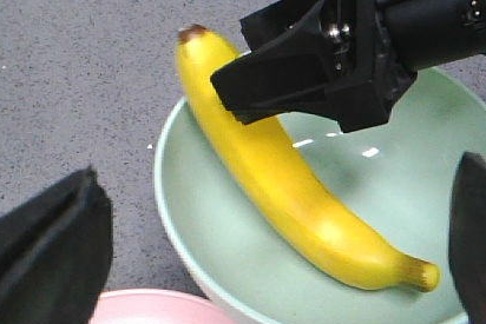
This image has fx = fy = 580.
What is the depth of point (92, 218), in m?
0.094
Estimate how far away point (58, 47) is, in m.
0.487
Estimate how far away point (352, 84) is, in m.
0.220
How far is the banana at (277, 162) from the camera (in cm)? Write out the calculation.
True size ≈ 16.3 cm
Opposite edges: (176, 53), (391, 286)
Apparent size = √((391 − 176)² + (286 − 53)²) = 317 px
Depth = focal length × true size / apparent size = 580 × 16.3 / 317 = 29.8 cm
